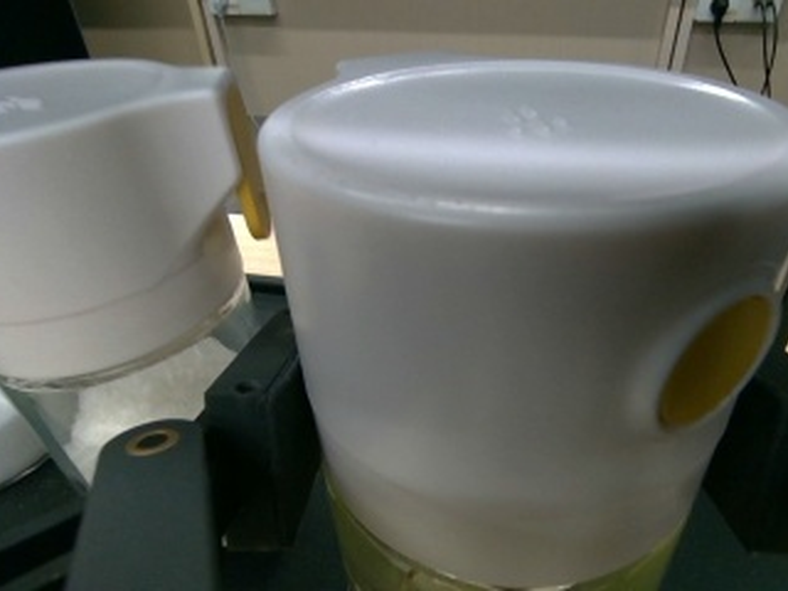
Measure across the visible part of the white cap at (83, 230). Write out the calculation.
Real size ≈ 6.8 cm
Edge pixels: (83, 62), (83, 373)
Size in the image = 373 - 62 = 311 px
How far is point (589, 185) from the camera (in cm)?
3.7
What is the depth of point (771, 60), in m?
1.246
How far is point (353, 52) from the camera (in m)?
1.413
